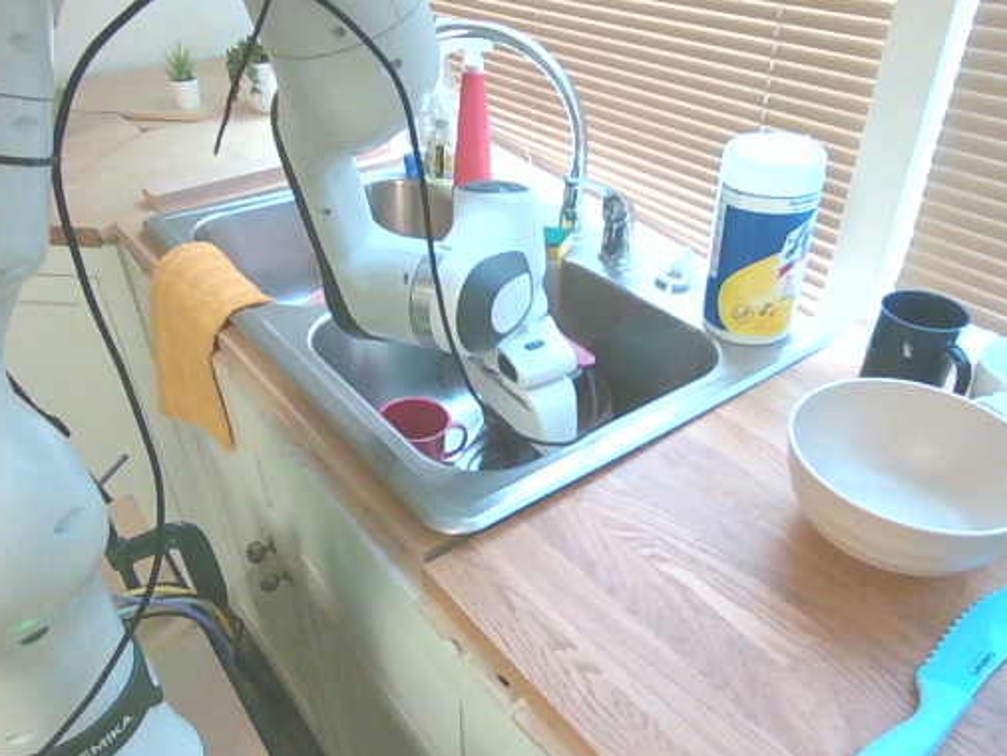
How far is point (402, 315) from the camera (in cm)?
67.2
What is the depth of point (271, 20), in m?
0.460
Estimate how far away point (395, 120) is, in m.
0.513
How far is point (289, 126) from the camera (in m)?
0.547
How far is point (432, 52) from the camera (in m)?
0.504
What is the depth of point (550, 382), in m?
0.758
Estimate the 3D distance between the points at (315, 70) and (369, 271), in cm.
22.1
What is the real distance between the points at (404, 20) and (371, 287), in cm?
24.9
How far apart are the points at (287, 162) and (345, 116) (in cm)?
11.0
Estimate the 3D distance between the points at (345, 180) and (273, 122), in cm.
7.7
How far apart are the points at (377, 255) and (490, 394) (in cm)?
22.9
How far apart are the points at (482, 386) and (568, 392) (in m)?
0.141
